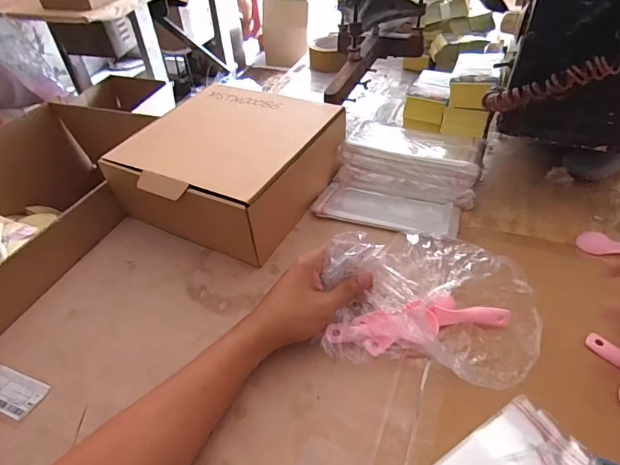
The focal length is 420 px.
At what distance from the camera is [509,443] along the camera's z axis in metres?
0.371

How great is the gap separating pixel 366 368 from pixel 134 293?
30.1 centimetres

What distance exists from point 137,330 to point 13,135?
0.609 m

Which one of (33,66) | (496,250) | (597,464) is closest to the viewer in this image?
(597,464)

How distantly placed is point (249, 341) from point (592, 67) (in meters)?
0.432

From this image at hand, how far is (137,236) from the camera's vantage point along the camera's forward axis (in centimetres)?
59.8

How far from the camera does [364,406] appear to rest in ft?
1.314

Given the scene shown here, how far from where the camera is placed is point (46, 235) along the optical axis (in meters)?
0.521

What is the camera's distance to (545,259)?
525 millimetres

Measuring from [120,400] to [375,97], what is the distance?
0.731m

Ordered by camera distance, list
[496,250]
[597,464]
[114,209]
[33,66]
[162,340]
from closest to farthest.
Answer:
[597,464] → [162,340] → [496,250] → [114,209] → [33,66]

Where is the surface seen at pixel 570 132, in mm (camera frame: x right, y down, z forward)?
(303, -117, 500)

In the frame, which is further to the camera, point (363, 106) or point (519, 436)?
point (363, 106)

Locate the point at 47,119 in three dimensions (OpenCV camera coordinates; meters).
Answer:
(-0.554, -0.238, 0.851)

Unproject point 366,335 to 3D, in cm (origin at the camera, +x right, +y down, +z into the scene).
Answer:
(5.6, 10.5, 43.2)

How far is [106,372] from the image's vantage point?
17.56 inches

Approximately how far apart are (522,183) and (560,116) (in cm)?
16.4

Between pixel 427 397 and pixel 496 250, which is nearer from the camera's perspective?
pixel 427 397

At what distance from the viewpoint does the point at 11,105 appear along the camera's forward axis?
1.971 metres

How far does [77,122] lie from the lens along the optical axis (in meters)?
0.921

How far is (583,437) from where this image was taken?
38.8cm

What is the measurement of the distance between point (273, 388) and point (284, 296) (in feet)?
0.297

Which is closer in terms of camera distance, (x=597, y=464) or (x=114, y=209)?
(x=597, y=464)
